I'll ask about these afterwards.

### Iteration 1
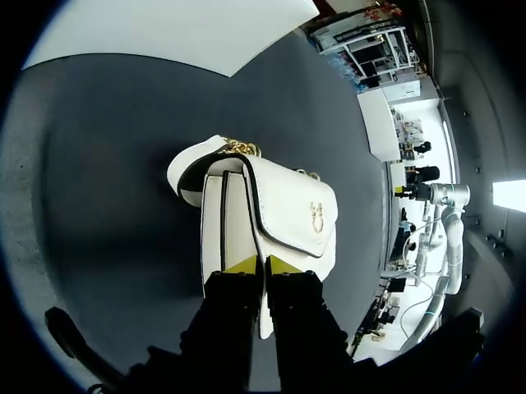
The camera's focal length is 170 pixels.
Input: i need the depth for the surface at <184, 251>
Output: I'd say 15.5 cm.
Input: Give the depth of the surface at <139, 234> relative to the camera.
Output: 12.6 cm or so.
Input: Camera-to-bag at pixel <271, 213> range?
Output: I'd estimate 11.8 cm.
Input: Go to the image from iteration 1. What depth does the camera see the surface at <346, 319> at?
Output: Around 47.4 cm.
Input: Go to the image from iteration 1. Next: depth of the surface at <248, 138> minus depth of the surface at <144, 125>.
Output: Roughly 8.7 cm farther from the camera.

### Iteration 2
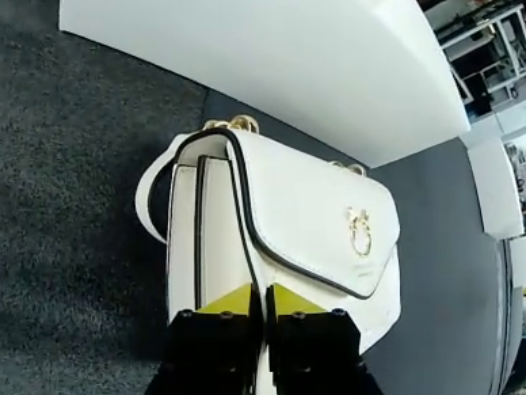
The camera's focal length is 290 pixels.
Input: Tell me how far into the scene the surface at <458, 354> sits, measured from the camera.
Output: It's roughly 45.2 cm from the lens.
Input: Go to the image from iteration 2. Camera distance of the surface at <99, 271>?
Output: Approximately 15.5 cm.
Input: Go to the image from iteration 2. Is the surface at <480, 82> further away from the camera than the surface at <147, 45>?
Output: yep
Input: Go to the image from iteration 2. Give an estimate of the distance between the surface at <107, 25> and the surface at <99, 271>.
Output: The distance is about 17.4 cm.
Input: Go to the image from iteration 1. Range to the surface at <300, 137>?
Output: I'd estimate 29.5 cm.
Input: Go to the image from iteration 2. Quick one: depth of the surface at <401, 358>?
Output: I'd say 31.7 cm.
